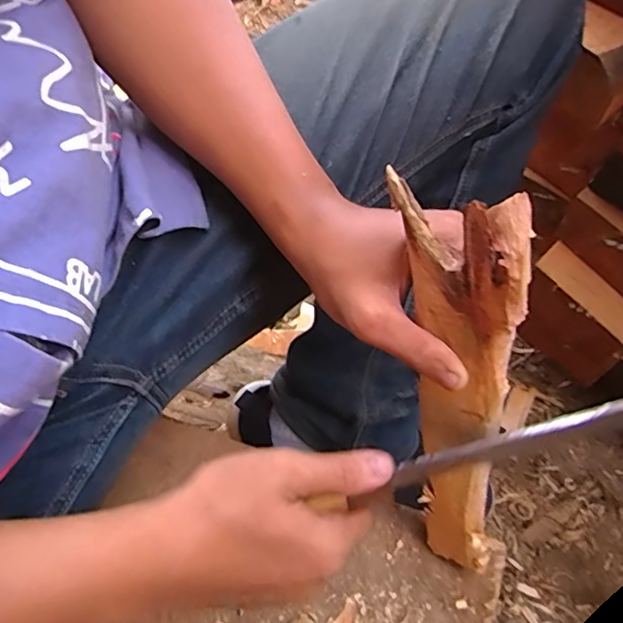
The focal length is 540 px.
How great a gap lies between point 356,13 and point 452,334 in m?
0.216

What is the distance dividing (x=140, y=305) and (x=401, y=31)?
229mm

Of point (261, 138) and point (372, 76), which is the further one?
point (372, 76)

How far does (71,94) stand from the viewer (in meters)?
0.240

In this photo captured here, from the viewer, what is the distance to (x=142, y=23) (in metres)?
0.271

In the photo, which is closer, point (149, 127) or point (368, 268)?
point (368, 268)

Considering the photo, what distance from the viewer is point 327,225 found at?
280 millimetres

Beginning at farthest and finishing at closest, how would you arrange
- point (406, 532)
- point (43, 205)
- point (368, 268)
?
point (406, 532)
point (368, 268)
point (43, 205)

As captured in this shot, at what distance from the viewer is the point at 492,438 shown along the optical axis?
0.273 metres

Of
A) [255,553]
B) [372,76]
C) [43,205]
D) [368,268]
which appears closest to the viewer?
[43,205]

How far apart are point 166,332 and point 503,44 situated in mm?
271

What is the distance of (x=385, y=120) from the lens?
1.095 feet

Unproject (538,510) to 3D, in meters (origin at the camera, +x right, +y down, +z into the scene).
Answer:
(0.276, 0.241, 0.654)

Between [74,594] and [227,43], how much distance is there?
0.259 metres

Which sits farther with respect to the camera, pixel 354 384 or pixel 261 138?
pixel 354 384

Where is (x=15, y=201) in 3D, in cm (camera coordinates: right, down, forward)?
(-11.3, -4.2, 20.5)

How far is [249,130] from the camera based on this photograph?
27.9cm

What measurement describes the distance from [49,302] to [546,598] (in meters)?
0.645

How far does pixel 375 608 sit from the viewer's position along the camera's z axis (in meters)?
0.371

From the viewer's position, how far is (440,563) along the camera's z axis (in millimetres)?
380

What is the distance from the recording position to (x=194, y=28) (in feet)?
0.886

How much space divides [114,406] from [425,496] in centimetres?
19.9

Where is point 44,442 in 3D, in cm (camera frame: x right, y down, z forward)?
(-13.9, 6.8, 28.0)
